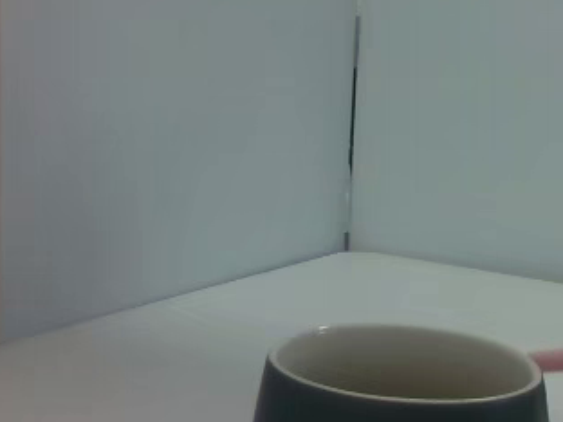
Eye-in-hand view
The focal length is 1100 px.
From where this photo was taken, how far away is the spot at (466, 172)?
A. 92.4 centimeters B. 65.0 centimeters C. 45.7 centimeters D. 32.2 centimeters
A. 92.4 centimeters
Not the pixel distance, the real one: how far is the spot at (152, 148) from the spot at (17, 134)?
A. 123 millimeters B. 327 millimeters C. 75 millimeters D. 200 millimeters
A. 123 millimeters
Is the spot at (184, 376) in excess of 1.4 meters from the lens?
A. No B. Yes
A. No
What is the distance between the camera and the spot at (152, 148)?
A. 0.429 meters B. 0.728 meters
B. 0.728 meters
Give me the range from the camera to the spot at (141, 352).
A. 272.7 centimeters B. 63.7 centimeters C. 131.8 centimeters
B. 63.7 centimeters
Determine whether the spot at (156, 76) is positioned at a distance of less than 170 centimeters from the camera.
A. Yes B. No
A. Yes
